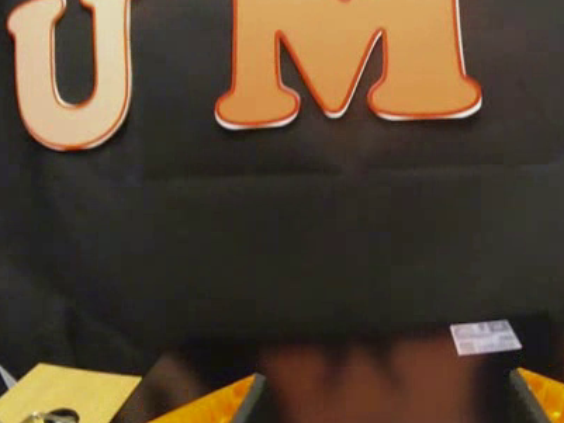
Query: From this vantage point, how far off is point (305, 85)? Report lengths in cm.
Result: 57.6cm
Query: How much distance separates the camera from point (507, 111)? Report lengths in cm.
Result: 53.7cm
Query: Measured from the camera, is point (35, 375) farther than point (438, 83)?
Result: yes
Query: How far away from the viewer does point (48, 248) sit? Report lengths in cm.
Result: 72.8cm
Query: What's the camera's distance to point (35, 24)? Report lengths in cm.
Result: 64.3cm
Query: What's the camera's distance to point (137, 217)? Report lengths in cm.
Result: 67.0cm
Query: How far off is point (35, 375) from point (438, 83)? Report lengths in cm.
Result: 79.6cm
